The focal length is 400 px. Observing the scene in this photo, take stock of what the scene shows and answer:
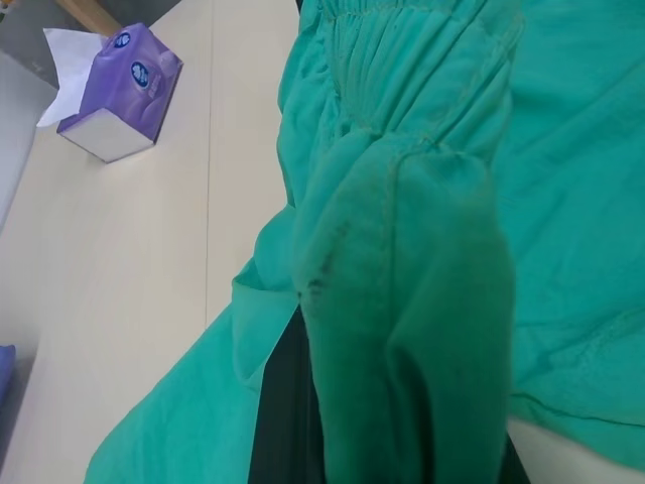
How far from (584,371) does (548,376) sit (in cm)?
1.2

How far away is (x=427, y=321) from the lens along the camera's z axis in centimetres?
6.6

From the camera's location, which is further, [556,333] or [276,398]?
[556,333]

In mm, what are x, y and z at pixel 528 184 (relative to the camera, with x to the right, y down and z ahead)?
(91, -26, 170)

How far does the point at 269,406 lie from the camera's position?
6.5cm

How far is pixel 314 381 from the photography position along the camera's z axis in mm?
66

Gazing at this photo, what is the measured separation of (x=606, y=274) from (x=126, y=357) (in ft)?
0.981

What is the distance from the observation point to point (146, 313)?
29.9 centimetres

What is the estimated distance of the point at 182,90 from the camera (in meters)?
0.445

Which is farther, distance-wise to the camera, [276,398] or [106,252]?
[106,252]

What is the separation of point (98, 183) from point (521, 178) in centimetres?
46.3

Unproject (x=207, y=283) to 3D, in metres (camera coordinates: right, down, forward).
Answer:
(-0.078, 0.028, 0.272)

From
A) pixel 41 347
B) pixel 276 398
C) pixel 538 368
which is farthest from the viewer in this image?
pixel 41 347

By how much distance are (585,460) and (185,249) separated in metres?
0.269

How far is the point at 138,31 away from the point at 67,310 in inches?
11.87

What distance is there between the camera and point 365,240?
6.3 centimetres

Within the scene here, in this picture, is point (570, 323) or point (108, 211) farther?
point (108, 211)

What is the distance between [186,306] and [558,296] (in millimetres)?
223

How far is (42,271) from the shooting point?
448mm

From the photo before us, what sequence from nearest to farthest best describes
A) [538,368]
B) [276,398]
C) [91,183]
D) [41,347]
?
[276,398], [538,368], [41,347], [91,183]

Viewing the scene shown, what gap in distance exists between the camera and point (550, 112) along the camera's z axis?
17.5cm

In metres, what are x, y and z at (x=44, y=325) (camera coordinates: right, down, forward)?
(-0.275, 0.082, 0.392)

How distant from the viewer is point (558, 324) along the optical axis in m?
0.153
